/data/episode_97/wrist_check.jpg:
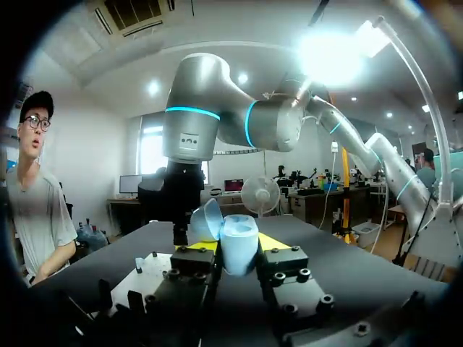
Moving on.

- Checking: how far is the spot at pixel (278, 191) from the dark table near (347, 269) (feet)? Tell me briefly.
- roughly 3.4 ft
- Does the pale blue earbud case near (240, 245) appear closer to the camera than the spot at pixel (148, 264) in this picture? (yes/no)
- yes
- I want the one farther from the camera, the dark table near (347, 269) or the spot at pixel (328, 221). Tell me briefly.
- Farther: the spot at pixel (328, 221)
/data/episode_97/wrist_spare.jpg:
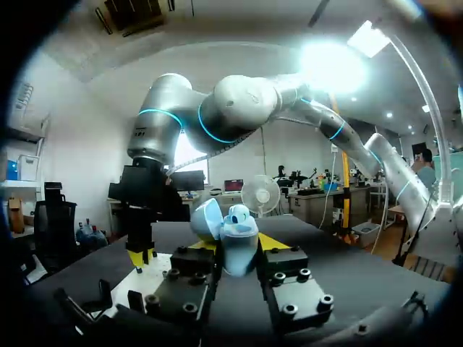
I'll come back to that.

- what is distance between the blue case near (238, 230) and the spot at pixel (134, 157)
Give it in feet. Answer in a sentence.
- It's about 0.7 ft.
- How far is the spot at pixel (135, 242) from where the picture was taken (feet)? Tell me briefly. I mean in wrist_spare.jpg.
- Around 0.6 ft.
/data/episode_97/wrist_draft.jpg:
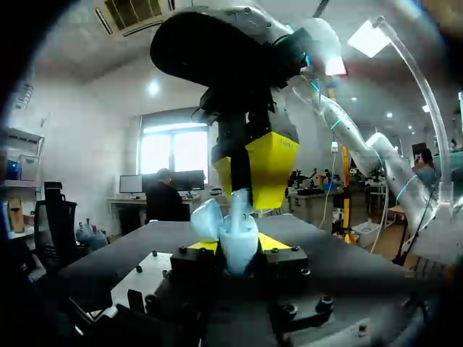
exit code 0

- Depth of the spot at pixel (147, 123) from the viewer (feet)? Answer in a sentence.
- It's roughly 8.9 ft from the lens.
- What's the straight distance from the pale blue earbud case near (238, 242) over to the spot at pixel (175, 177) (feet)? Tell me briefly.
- About 8.1 ft apart.
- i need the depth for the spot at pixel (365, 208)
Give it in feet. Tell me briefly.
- Approximately 4.8 ft.
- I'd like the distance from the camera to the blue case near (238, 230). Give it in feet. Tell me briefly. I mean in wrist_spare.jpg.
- About 0.3 ft from the camera.
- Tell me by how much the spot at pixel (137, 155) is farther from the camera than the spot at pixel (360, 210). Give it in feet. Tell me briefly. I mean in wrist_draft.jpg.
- Roughly 3.9 ft farther from the camera.
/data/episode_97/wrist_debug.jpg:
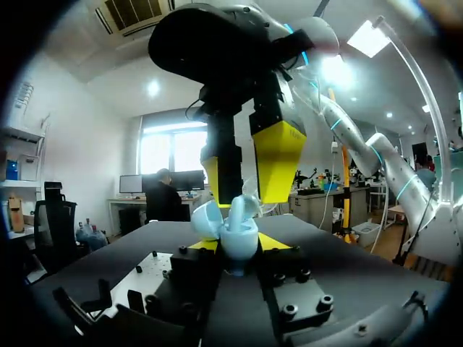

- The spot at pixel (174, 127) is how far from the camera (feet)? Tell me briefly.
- Estimated at 9.1 ft.
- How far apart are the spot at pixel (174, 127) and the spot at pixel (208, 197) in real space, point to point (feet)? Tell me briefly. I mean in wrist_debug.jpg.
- About 5.2 ft apart.
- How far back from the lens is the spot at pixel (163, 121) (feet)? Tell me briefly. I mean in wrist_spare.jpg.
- Around 0.7 ft.
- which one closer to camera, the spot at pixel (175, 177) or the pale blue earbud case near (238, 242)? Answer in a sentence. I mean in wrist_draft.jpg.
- The closer one is the pale blue earbud case near (238, 242).
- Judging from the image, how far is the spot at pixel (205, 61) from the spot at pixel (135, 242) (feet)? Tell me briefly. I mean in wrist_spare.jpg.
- Roughly 7.3 ft in a straight line.
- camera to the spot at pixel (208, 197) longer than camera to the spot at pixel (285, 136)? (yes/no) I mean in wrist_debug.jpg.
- yes
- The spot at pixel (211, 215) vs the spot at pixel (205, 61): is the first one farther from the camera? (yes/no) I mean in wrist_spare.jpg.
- no
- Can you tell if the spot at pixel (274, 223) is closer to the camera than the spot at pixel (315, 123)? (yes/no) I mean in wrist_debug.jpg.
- yes
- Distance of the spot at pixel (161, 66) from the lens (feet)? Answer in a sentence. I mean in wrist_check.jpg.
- It's roughly 4.8 ft from the lens.
